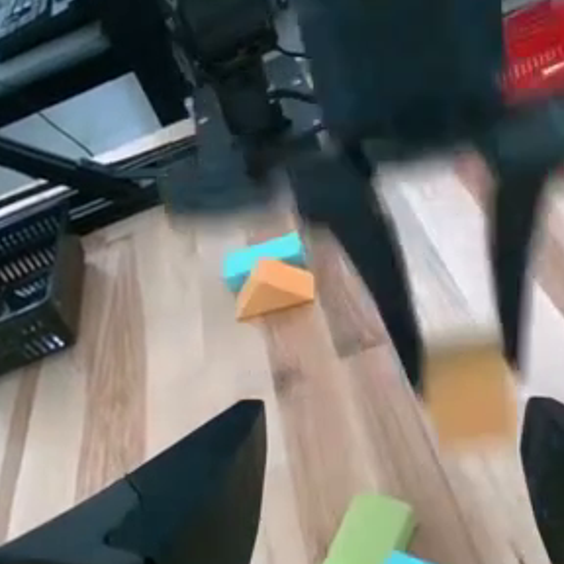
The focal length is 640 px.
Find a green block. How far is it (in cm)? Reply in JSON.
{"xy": [378, 521], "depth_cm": 29.2}
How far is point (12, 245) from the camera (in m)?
0.582
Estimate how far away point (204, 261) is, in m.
0.525
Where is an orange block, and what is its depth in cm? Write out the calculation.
Location: (279, 286)
Edge pixels: (239, 293), (311, 275)
Span in pixels = sqrt((311 - 239)**2 + (293 - 275)**2) = 74 px
Actual span ~ 5.3 cm
Distance from the camera = focal length * actual span / span in pixels = 640 * 5.3 / 74 = 45.8 cm
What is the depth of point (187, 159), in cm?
62.3
